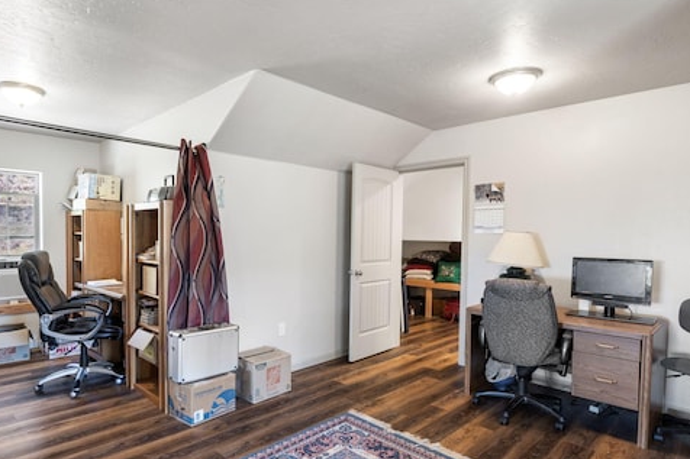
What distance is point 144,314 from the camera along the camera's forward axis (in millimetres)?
3250

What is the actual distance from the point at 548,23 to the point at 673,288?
218cm

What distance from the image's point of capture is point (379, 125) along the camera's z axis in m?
4.01

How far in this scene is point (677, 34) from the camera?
2.49 m

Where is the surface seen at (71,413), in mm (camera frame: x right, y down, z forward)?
(-1933, 1300, 2768)

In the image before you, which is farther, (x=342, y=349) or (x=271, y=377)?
(x=342, y=349)

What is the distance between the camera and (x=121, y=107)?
3.62 metres

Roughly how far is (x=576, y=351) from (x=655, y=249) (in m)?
1.04

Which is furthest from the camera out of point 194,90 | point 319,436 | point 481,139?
point 481,139

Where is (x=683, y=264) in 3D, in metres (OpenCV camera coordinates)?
(2.37, 0.26, 3.25)

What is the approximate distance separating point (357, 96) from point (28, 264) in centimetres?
288

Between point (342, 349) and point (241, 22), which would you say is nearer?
point (241, 22)

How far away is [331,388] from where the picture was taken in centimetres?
348

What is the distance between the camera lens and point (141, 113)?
12.5 feet

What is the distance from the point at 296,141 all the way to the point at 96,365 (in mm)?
2549

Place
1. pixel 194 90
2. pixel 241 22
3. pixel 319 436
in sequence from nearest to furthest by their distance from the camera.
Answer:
pixel 241 22 → pixel 319 436 → pixel 194 90

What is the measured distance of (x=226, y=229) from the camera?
11.2 ft

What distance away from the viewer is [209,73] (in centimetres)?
286

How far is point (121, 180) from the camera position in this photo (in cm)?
452

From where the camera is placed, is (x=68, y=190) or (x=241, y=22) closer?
(x=241, y=22)

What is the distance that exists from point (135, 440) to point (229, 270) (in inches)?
55.8

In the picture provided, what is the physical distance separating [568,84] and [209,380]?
3.28m

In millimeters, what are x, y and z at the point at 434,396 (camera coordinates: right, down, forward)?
(699, 1344, 3431)
